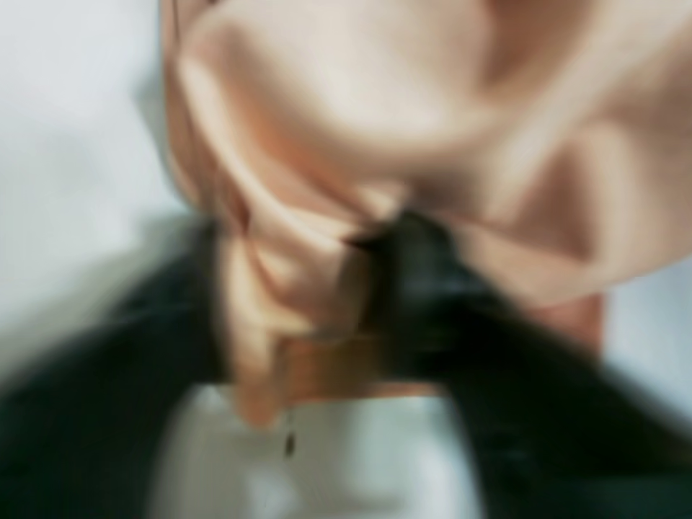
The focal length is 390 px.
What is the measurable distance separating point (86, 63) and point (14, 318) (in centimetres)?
8.0

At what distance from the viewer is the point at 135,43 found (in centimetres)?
11.8

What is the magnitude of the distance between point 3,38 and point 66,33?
0.022 metres

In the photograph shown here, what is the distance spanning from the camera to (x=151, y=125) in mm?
114

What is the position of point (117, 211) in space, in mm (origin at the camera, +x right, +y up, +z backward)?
(-67, 14, -110)

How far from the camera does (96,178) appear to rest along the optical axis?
0.112 meters

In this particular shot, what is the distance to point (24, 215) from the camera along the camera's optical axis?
11.0cm

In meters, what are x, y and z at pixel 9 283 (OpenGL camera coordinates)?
(-0.098, -0.007, -0.106)

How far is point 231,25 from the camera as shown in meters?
0.096

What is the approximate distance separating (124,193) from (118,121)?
2.3 cm

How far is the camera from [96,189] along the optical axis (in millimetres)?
111

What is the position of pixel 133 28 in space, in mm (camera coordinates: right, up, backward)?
(-67, 73, -119)

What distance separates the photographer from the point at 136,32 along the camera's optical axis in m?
0.119

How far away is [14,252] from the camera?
108 mm

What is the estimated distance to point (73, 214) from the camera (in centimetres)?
11.0
